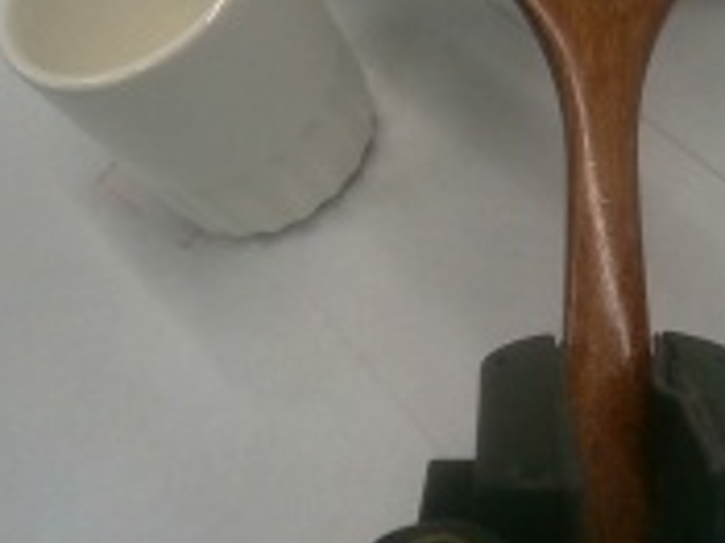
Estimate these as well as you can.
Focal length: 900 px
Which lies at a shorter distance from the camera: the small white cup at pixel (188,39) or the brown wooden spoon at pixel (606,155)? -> brown wooden spoon
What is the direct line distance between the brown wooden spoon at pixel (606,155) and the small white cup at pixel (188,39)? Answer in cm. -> 10.6
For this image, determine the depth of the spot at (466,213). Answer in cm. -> 22.8
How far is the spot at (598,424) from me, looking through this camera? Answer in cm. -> 9.1
